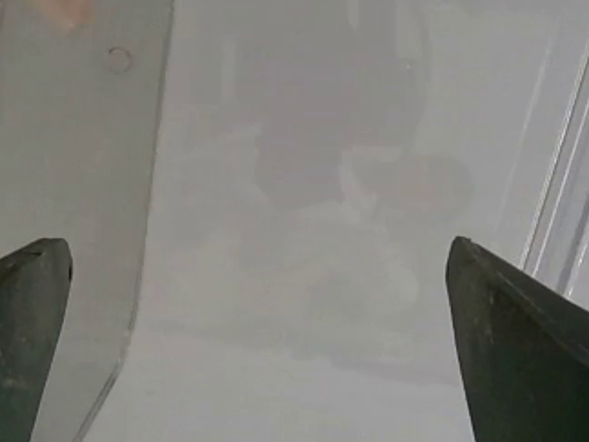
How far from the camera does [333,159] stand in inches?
10.01

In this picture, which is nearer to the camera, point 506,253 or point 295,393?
point 506,253

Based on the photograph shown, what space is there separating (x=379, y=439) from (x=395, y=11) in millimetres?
176

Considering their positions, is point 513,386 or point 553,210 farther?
point 553,210

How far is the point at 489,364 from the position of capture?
12.0 centimetres

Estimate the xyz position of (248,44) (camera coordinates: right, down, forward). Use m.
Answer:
(-0.016, -0.061, 0.243)

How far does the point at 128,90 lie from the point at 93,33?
0.075 ft

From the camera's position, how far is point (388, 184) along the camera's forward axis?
0.835 feet

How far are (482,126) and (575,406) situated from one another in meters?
0.168

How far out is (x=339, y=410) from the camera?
0.300 m

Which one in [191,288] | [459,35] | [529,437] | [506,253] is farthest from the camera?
[191,288]

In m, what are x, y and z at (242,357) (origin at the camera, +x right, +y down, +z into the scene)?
(-0.021, 0.055, 0.293)

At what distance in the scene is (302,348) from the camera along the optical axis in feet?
0.942

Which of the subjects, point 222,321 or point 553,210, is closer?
point 553,210

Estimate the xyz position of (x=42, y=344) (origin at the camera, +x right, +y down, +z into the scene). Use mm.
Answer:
(-48, 23, 136)

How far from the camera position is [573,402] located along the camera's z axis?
87 millimetres

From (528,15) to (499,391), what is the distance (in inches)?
5.92

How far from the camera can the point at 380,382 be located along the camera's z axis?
0.289 metres

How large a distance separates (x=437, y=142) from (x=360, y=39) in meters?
0.045

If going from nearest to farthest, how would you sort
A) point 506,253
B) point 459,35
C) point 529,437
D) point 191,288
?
1. point 529,437
2. point 459,35
3. point 506,253
4. point 191,288

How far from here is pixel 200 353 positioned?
0.968ft

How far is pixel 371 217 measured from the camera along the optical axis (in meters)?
0.260

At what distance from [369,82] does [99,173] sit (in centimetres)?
10.5
